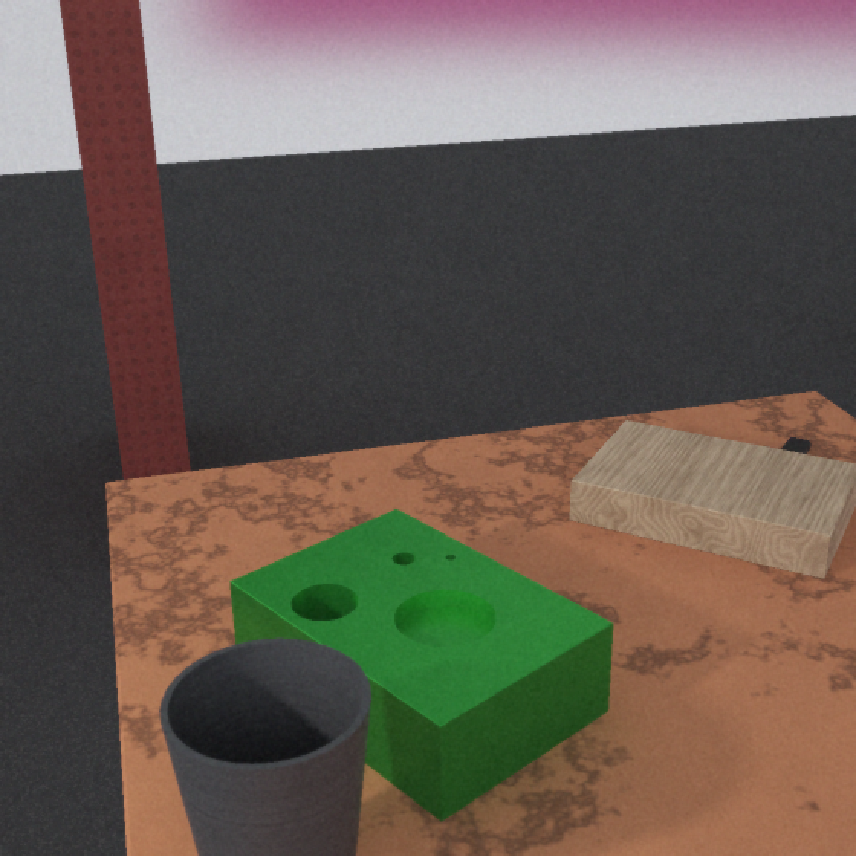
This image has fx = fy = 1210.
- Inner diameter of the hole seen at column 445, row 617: 5 centimetres
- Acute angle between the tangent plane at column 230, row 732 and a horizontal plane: 83°
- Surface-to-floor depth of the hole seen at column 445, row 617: 1 centimetre
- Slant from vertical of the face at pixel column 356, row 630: 90°
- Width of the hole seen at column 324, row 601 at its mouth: 3 centimetres
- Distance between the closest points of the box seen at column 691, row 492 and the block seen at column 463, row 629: 14 centimetres
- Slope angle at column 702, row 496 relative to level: 0°
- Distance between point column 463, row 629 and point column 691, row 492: 23 centimetres
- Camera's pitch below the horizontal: 25°
